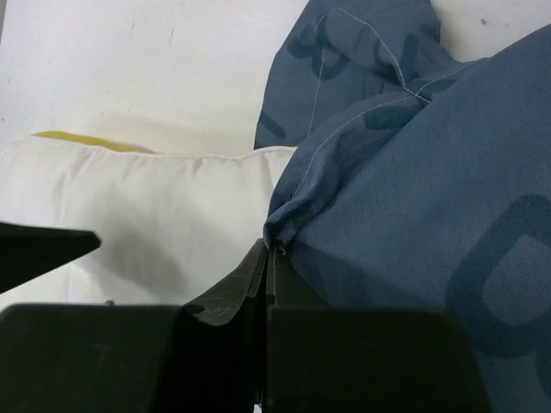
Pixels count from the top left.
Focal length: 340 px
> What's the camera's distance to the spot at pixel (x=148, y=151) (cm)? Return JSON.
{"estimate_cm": 36.0}
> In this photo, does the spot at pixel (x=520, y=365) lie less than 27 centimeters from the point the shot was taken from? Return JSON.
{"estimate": true}
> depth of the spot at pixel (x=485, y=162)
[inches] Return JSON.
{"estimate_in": 5.7}
